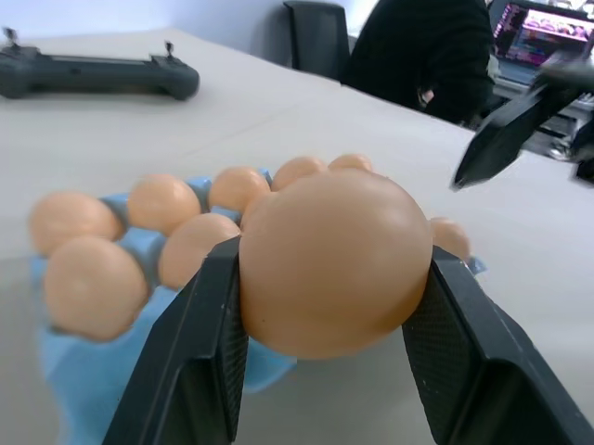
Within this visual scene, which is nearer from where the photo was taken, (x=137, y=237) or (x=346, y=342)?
(x=346, y=342)

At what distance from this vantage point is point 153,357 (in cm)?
6.1

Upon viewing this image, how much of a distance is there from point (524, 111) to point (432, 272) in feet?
0.435

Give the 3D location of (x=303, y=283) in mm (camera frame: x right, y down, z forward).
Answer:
(1, 12, 73)

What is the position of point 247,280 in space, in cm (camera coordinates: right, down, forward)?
(-1.0, 1.2, 7.7)

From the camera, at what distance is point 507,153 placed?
0.572ft

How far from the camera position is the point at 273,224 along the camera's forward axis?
7.9cm

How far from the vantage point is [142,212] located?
7.87 inches

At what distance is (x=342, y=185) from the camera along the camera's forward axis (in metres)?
0.080

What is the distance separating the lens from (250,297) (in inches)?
3.02

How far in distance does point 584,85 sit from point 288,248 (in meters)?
0.178

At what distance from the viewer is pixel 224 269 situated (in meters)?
0.076

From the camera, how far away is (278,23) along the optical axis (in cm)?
105.4

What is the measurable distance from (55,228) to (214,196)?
0.293 ft

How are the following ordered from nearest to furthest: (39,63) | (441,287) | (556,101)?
(441,287) < (556,101) < (39,63)

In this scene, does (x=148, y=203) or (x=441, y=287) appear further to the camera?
(x=148, y=203)

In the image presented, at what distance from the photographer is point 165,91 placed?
0.490 m

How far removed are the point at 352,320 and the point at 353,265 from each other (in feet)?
0.037

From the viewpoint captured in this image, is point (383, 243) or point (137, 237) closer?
point (383, 243)

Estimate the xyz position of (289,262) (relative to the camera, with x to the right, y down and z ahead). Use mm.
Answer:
(-1, 8, 74)

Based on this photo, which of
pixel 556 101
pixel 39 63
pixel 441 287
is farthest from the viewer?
pixel 39 63

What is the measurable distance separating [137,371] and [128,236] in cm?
14.6

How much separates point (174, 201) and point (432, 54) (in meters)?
0.918
